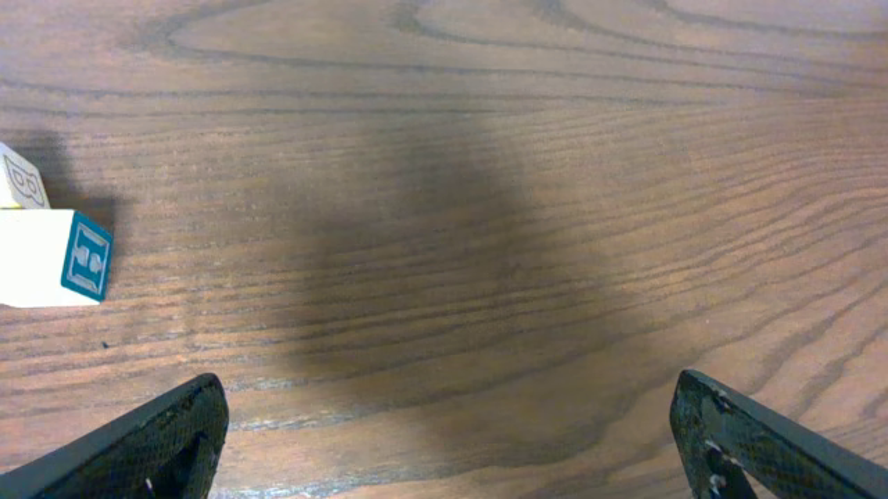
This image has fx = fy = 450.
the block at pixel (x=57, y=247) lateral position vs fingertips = 13.9 cm to the left
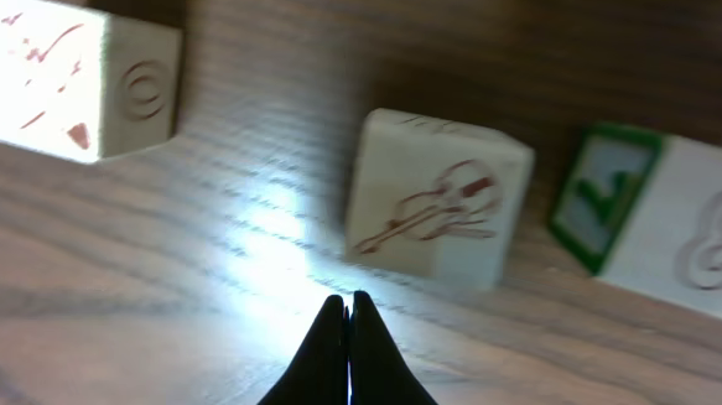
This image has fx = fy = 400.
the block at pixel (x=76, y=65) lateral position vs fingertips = 5.3 cm to the left
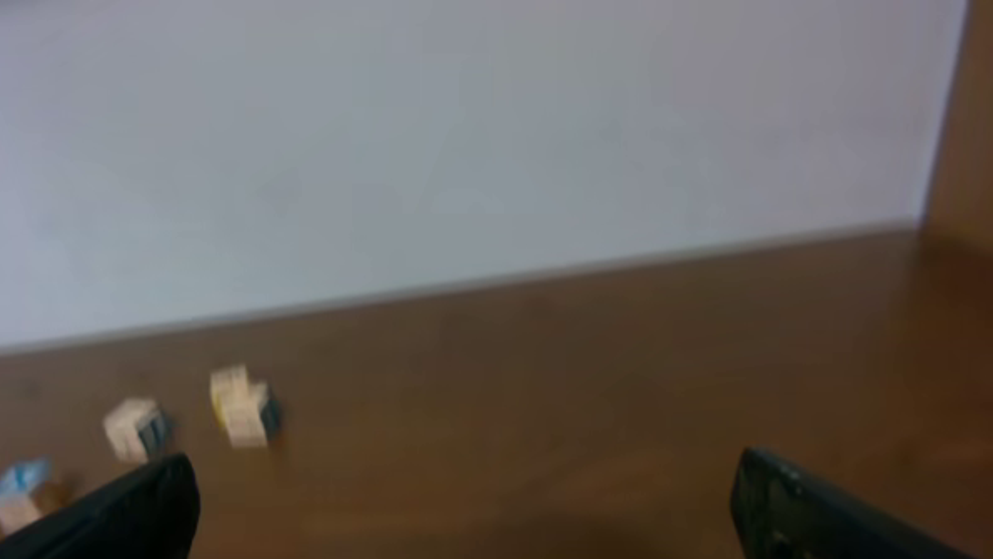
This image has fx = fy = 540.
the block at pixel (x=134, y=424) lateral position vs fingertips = 25.0 cm to the left
